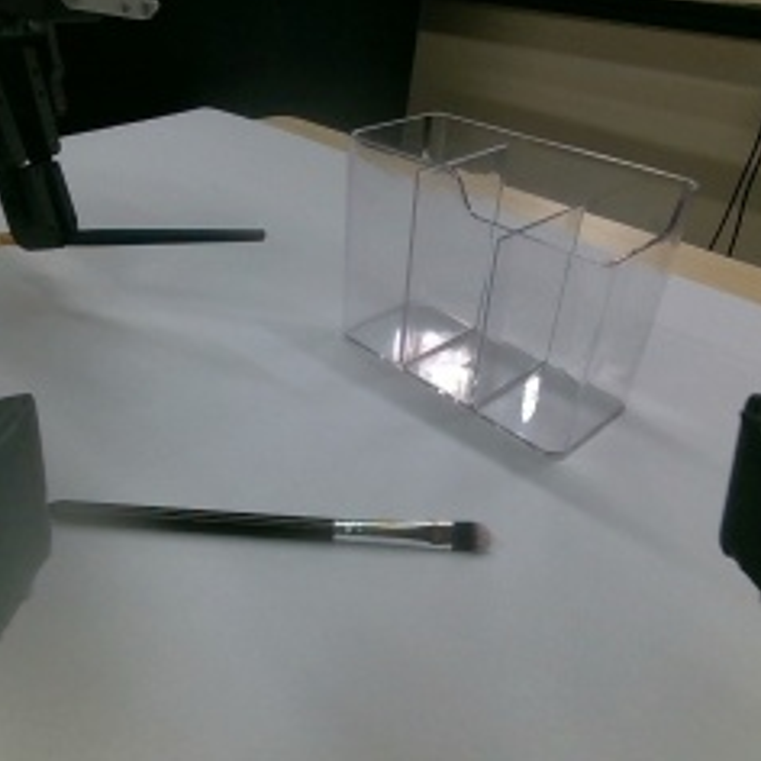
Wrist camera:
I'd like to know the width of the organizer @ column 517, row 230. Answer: approx. 0.130 metres
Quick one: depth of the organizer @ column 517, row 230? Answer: approx. 0.247 metres
